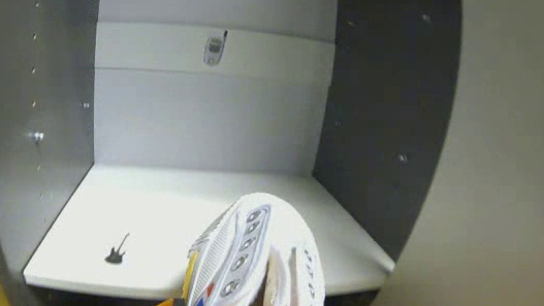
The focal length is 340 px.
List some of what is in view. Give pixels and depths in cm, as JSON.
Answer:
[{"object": "shoe cabinet", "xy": [21, 82], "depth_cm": 19.8}]

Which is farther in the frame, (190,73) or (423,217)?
(190,73)

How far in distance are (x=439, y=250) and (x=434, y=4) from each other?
242 millimetres

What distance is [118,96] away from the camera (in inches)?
17.38

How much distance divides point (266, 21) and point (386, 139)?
258 millimetres

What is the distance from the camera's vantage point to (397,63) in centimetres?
33.4

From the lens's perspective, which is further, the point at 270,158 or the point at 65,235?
the point at 270,158

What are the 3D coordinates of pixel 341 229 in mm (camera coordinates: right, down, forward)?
(82, 98, 376)

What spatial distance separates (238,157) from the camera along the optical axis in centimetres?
52.4

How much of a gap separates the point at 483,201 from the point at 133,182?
389mm

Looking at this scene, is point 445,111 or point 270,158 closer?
point 445,111

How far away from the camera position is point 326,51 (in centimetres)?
48.9

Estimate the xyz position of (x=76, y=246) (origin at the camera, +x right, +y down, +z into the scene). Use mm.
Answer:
(-162, 93, 242)

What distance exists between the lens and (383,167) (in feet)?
1.18

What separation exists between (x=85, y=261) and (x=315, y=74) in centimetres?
42.0

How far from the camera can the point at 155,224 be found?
31.3 cm

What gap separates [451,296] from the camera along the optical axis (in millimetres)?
211

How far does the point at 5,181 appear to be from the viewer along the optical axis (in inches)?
7.20
